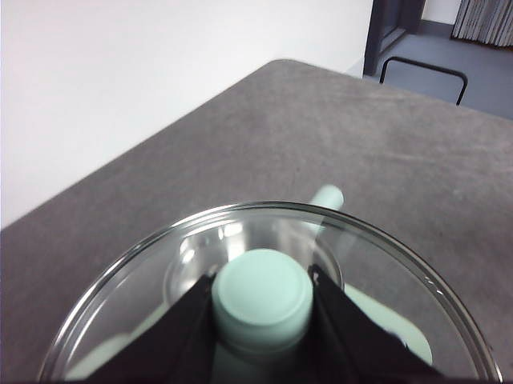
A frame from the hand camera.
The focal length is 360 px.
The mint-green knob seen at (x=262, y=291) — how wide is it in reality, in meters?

0.027 meters

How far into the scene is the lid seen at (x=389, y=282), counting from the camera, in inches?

6.5 inches

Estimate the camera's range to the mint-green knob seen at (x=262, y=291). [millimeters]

103 millimeters

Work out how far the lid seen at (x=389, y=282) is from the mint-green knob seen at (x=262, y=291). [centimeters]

8.6 centimeters

